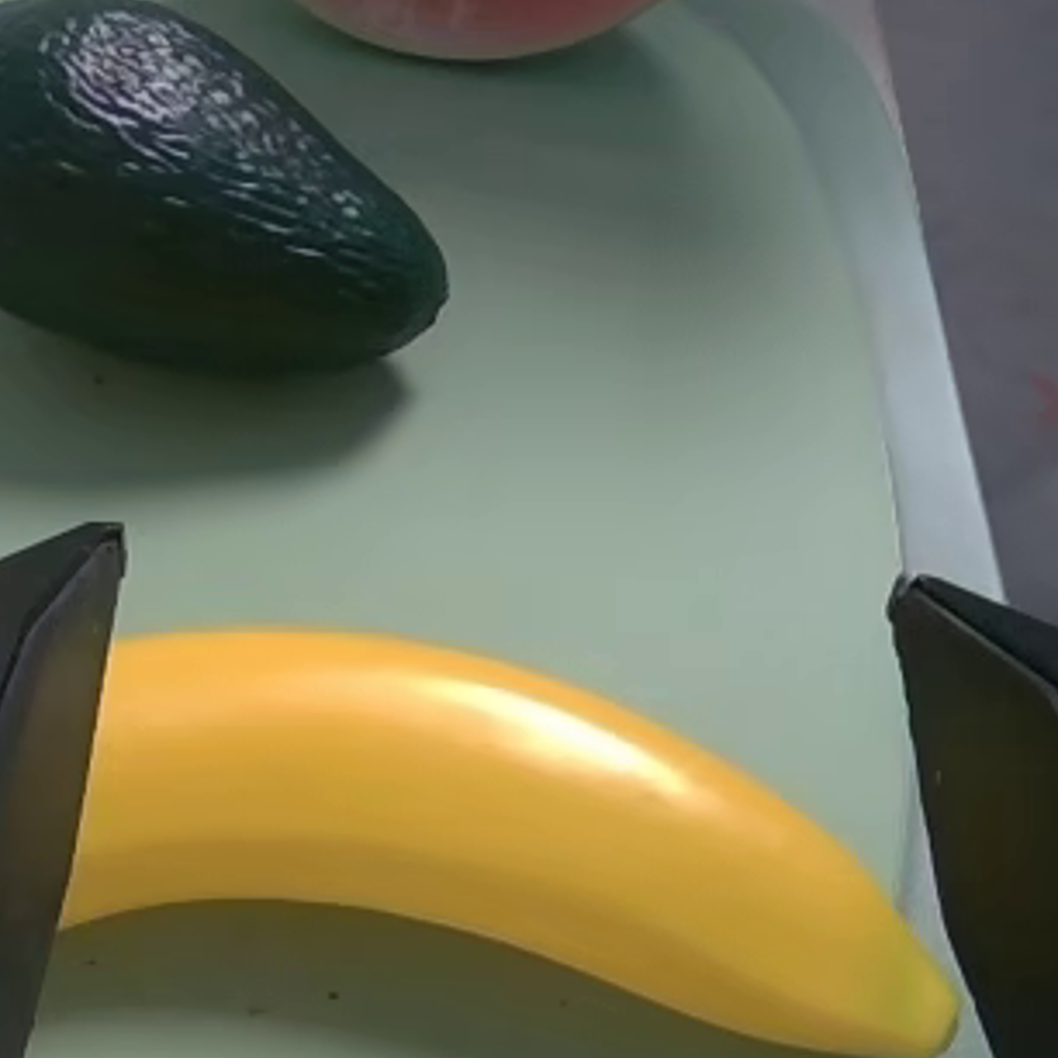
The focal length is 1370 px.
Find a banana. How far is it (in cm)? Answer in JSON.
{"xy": [468, 821], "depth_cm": 16.5}
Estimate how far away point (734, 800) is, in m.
0.169
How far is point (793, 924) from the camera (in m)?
0.164
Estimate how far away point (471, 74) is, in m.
0.320
